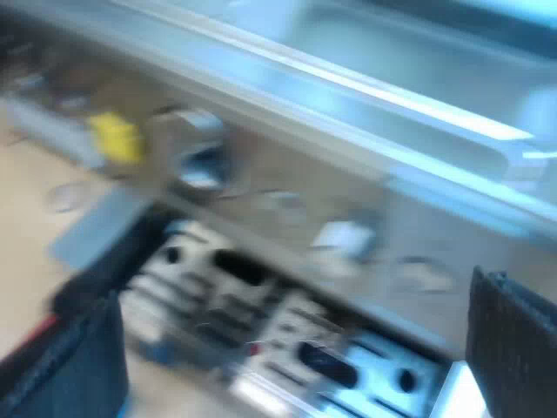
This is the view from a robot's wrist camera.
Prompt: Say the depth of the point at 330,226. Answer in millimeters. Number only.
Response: 213

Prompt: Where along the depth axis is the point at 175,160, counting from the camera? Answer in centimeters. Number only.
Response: 23.9

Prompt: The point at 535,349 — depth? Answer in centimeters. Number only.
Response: 8.5

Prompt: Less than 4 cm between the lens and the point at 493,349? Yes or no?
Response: no

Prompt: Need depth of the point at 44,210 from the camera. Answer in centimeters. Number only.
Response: 57.6

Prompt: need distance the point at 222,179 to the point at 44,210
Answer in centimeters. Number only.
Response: 41.6

